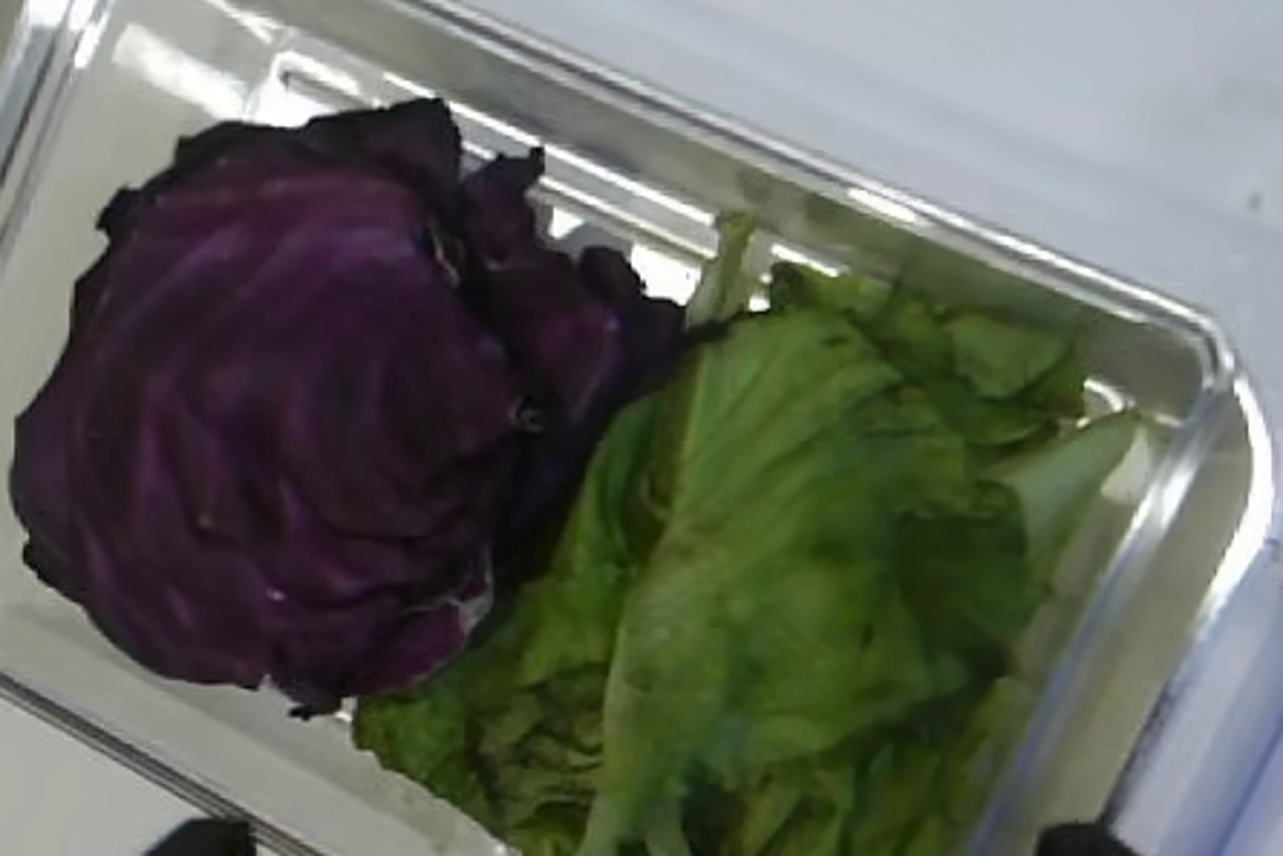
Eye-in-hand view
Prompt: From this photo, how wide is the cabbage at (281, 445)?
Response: roughly 0.09 meters

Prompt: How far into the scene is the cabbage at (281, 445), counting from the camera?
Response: roughly 0.23 meters

